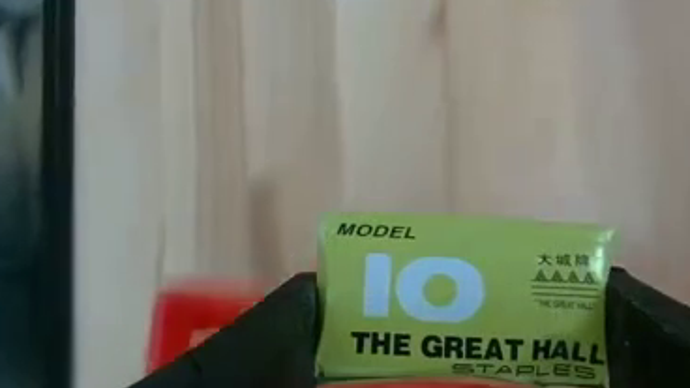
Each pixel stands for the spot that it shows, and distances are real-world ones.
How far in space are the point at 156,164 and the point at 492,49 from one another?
0.156m

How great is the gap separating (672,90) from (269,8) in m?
0.160

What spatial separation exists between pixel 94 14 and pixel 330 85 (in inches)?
5.31

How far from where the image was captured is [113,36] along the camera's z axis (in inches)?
11.71

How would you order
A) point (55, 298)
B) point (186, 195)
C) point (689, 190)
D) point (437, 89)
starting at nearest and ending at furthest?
1. point (689, 190)
2. point (437, 89)
3. point (186, 195)
4. point (55, 298)

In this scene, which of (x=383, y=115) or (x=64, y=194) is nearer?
(x=383, y=115)

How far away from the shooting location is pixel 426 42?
0.225 meters

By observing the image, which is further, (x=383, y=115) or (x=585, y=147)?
(x=383, y=115)

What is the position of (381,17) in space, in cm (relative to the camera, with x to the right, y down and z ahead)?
(1.5, -6.7, 23.4)

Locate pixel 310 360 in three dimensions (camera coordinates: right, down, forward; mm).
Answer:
(-5, 26, 94)

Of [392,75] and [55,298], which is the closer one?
[392,75]

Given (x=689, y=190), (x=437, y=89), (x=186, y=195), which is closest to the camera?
(x=689, y=190)

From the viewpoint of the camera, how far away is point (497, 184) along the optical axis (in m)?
0.210

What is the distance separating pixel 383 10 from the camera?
0.768ft

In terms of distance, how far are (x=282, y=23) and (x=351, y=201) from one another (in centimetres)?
8.0

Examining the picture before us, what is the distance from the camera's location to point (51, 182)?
30.6 centimetres

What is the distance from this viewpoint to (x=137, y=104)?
288mm

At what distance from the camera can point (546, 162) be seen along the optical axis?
0.663ft

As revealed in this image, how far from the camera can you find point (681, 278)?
181 mm

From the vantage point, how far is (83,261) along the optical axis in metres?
0.291

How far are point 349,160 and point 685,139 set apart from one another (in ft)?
0.389

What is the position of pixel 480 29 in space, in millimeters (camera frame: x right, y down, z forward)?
(49, -59, 216)
